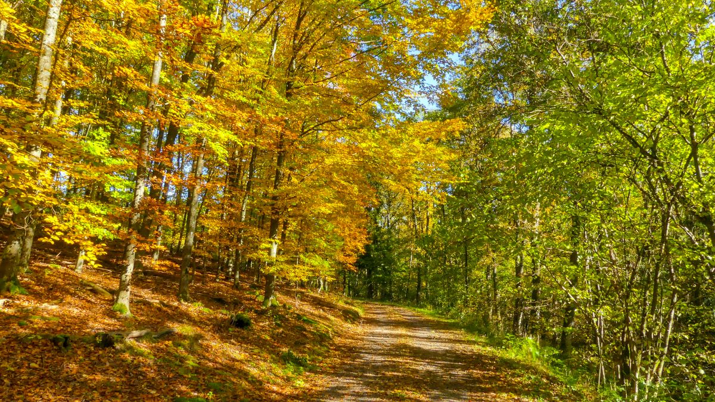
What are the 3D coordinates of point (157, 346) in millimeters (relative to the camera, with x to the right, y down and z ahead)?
(-4326, 3150, 7633)

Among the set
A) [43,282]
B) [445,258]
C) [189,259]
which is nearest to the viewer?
[43,282]

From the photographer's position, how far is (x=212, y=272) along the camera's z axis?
21828mm

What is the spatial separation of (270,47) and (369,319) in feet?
52.3

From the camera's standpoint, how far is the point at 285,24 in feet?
47.6

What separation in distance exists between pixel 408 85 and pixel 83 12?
8022 mm

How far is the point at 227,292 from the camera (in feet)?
50.5

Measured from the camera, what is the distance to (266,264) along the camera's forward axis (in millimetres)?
13234

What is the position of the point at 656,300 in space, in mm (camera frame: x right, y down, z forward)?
(5667, 1883, 6695)

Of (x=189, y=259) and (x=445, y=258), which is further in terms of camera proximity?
(x=445, y=258)

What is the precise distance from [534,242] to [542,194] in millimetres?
1524

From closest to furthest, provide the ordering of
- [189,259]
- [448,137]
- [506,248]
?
[506,248] < [189,259] < [448,137]

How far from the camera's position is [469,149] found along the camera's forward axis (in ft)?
50.4

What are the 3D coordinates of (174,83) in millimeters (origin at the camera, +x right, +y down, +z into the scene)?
(-6802, -4380, 13133)

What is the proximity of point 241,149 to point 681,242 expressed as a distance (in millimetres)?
17229

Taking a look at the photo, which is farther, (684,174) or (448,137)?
(448,137)

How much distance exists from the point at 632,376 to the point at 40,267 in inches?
619

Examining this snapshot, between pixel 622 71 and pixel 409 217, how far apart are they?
3848 centimetres

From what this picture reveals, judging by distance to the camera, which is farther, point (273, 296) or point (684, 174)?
point (273, 296)

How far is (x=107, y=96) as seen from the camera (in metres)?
17.0

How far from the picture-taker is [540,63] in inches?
375

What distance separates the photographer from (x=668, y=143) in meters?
6.01

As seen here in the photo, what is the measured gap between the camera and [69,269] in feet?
39.5
